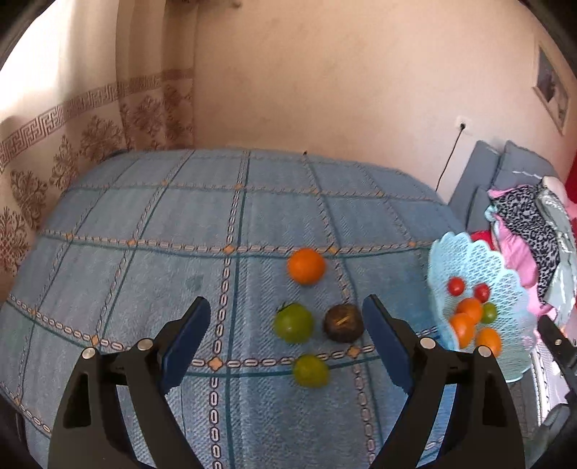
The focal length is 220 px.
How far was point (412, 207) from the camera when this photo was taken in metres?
0.36

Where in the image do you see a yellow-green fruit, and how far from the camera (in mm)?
(311, 371), 150 mm

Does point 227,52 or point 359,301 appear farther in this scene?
point 227,52

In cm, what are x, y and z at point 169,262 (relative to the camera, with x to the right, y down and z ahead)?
(-13.1, 2.6, 22.3)

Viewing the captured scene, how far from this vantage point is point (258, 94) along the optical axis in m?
0.87

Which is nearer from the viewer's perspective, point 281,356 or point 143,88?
point 281,356

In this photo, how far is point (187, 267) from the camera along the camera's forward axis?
0.735ft

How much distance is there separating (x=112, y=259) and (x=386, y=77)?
122.4 cm

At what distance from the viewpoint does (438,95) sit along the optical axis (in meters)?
0.81

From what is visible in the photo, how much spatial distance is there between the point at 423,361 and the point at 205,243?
24.3cm

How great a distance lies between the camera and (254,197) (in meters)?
0.33

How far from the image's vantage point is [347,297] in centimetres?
22.7

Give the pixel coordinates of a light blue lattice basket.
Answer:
(512, 281)

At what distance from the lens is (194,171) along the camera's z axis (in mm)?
362

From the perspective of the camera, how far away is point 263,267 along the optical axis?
9.48 inches

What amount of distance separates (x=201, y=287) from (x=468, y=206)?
5.305 feet

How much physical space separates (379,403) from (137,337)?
229 mm

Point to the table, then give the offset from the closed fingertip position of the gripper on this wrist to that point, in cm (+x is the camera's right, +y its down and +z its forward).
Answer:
(144,235), offset (-17.8, -3.9, 10.9)

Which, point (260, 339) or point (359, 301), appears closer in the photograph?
point (260, 339)

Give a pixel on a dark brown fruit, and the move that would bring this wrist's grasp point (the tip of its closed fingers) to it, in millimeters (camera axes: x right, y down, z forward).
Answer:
(343, 323), offset (51, 41, 53)

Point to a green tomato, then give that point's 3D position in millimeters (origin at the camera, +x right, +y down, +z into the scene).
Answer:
[293, 322], at (6, 69, 174)

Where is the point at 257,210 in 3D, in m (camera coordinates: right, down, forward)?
(-0.040, -0.039, 0.305)
